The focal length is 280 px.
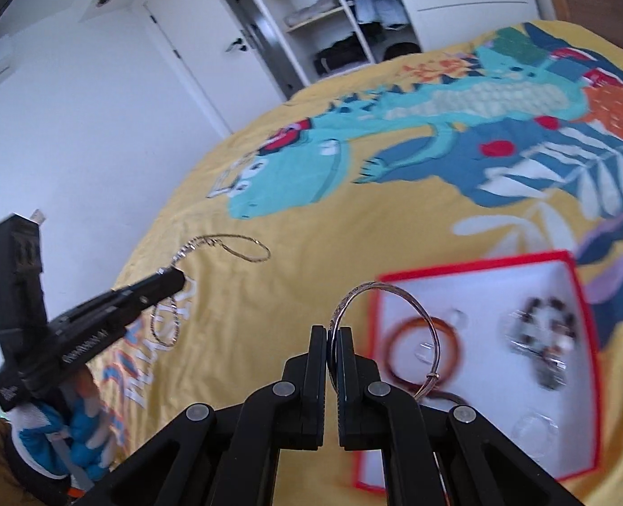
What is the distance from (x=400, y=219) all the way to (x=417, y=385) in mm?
218

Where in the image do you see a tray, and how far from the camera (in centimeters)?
(472, 265), 23.1 centimeters

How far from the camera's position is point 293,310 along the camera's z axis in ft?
1.156

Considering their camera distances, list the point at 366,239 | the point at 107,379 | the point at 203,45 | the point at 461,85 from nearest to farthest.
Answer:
1. the point at 366,239
2. the point at 107,379
3. the point at 461,85
4. the point at 203,45

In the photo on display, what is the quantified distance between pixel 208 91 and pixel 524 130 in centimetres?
237.0

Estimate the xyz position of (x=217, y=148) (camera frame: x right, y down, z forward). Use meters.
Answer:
(-0.454, -0.500, 1.208)

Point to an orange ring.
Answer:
(453, 343)

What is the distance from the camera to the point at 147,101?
1658mm

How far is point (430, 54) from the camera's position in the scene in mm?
792

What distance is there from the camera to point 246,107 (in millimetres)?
1935

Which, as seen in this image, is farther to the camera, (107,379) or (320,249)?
(107,379)

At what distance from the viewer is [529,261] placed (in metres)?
0.203

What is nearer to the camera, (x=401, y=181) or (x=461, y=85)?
(x=401, y=181)

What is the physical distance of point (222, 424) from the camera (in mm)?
65

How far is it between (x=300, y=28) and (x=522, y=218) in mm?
1731

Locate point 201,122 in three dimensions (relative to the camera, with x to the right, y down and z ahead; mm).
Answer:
(-998, -1176, 2152)

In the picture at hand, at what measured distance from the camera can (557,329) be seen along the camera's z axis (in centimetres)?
17.1

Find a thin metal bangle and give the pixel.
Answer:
(395, 298)

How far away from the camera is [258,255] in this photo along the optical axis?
0.459 meters

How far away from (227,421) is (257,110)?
7.229 ft

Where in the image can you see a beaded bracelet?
(543, 316)
